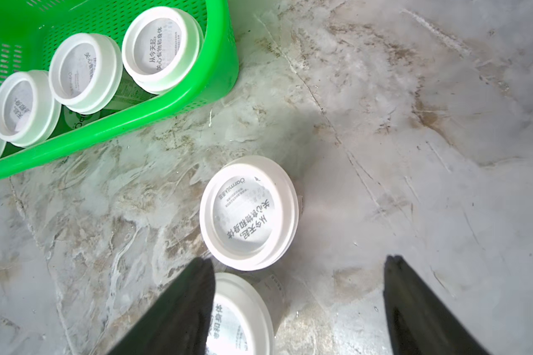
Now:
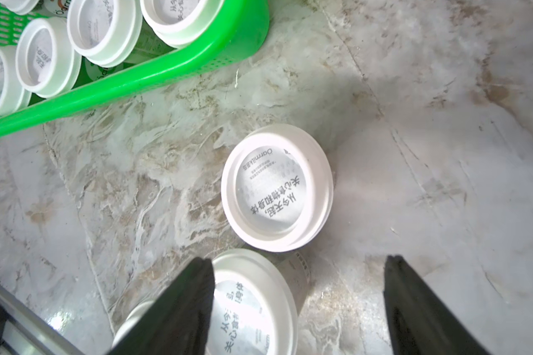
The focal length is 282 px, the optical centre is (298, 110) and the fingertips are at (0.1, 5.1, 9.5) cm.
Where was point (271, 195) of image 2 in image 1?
[245, 219]
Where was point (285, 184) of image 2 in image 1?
[257, 208]
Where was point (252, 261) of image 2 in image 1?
[231, 282]
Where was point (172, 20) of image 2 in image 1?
[152, 70]
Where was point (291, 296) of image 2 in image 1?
[268, 315]
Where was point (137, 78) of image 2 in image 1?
[121, 122]
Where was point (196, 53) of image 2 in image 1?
[177, 97]
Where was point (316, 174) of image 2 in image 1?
[284, 196]
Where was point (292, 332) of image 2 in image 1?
[269, 350]
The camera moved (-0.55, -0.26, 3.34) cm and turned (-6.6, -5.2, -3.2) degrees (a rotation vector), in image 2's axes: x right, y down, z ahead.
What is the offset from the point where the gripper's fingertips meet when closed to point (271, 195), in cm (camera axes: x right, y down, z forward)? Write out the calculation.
In image 1: (245, 219)
Lens distortion: small, but non-square pixels can throw off triangulation
Depth ≈ 17.8 cm
Right of the camera ≈ -1.7 cm
Down from the camera ≈ 5.0 cm
From the fingertips = (right, down, depth) - fingertips = (-1.7, 5.0, 17.8) - (0.1, 5.1, 9.5) = (-1.8, -0.1, 8.3) cm
Would the fingertips close on that exact spot? no
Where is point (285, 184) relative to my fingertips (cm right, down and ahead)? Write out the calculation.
In image 1: (257, 208)
Lens distortion: small, but non-square pixels can throw off triangulation
Depth ≈ 17.3 cm
Right of the camera ≈ -0.8 cm
Down from the camera ≈ 4.3 cm
From the fingertips = (right, down, depth) - fingertips = (-0.8, 4.3, 17.3) - (0.1, 5.1, 9.5) = (-0.9, -0.8, 7.8) cm
Would the fingertips close on that exact spot? no
